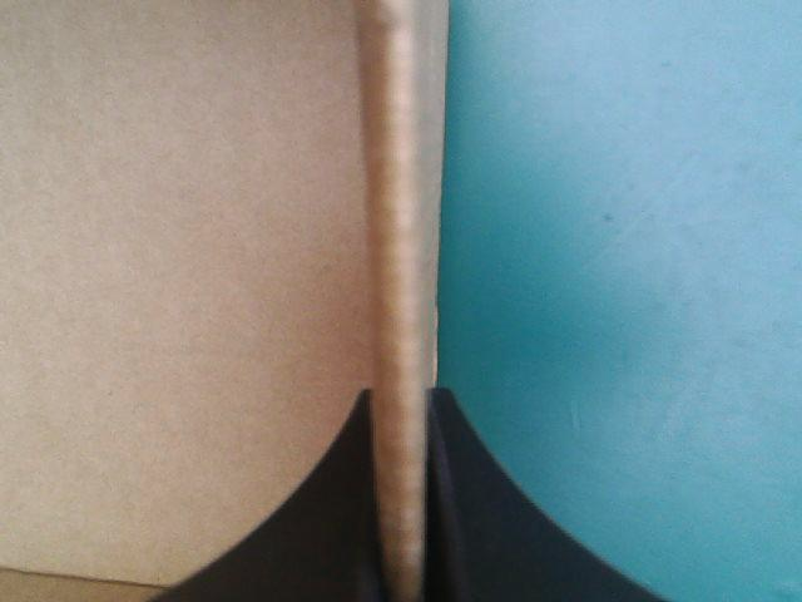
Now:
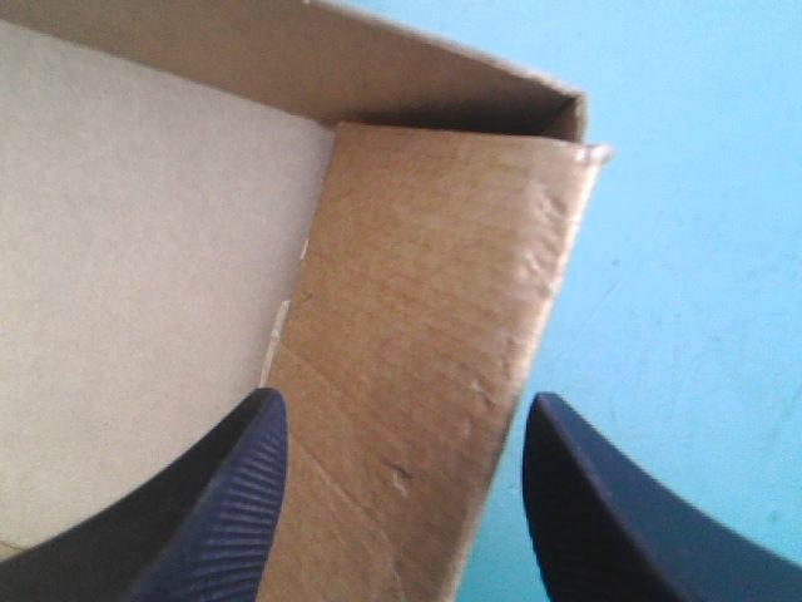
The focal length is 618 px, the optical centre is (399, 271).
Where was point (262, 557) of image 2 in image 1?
on the gripper
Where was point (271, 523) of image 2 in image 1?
on the gripper
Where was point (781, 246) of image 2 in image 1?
out of view
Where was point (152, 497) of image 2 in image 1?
on the gripper
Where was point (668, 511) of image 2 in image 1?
on the gripper
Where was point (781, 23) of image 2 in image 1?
out of view
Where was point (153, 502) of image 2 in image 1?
on the gripper
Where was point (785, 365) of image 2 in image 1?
out of view
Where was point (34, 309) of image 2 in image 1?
out of view
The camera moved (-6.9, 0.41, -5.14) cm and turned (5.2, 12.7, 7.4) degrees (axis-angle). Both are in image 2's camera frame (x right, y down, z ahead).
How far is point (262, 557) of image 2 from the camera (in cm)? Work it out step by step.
Match in image 1: it moves with the camera, so can't triangulate
Depth by eye ≈ 10.6 cm
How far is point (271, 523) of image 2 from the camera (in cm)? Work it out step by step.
Match in image 1: it moves with the camera, so can't triangulate
Depth by eye ≈ 11.0 cm
